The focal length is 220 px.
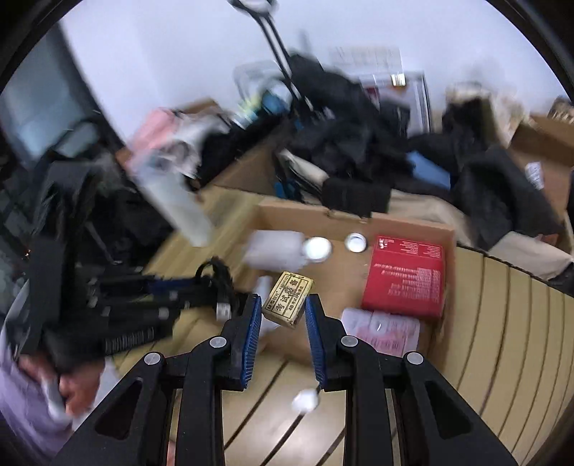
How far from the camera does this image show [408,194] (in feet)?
1.156

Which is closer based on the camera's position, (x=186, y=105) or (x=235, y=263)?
(x=235, y=263)

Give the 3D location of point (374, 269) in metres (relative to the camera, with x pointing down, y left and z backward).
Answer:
(0.035, -0.117, -0.268)

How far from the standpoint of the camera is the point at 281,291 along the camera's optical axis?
0.129 meters

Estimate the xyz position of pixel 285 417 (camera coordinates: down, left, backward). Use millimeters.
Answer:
(225, -2, -219)

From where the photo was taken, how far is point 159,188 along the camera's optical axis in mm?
331

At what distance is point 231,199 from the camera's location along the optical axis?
530 mm

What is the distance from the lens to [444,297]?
0.210 metres

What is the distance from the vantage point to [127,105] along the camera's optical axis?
0.998 metres

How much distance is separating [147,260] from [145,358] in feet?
2.720

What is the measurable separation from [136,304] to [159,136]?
1275 mm

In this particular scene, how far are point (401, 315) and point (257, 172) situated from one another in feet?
1.903

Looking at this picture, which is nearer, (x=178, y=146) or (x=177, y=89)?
(x=178, y=146)

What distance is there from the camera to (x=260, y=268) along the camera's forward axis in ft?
1.143

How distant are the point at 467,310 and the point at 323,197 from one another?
15.03 inches

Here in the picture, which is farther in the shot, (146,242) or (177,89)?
(177,89)

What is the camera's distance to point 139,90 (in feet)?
3.295

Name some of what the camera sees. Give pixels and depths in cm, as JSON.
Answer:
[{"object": "red rectangular carton", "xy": [404, 276], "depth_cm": 24.9}, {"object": "small gold printed packet", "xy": [288, 304], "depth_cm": 12.3}]
